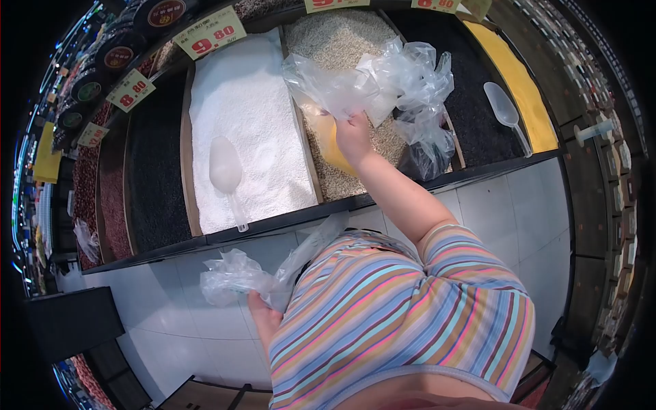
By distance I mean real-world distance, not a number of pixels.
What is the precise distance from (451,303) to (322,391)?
0.168 metres

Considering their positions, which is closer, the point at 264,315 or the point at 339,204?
the point at 264,315

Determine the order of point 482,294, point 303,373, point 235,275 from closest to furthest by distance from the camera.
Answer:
point 482,294 < point 303,373 < point 235,275

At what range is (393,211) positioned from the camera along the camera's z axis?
0.363 metres

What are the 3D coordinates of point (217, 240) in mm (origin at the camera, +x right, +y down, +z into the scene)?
(-334, 82, 549)

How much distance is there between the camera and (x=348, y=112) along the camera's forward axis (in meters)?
0.311

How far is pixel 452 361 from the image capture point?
12.6 cm

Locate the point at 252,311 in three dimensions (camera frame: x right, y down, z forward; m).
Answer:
(-0.159, 0.199, 0.368)

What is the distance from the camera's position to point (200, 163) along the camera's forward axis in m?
0.569

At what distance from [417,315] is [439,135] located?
1.357 ft

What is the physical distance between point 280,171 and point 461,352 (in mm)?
545

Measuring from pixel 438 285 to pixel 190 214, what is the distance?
63.5 centimetres

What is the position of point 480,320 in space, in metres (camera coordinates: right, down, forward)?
(0.141, 0.103, 0.143)

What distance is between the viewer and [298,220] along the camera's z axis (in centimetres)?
54.4

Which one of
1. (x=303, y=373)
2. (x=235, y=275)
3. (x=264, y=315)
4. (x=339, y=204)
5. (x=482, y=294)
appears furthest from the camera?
(x=339, y=204)

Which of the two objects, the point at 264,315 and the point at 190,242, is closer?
the point at 264,315

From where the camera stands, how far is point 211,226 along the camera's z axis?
567 millimetres

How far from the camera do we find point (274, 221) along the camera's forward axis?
0.541 metres

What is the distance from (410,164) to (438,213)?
0.643 feet

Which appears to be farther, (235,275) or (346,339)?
(235,275)

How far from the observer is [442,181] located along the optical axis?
51.9 cm

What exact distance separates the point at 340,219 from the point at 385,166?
24.4 cm

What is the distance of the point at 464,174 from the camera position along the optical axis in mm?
512
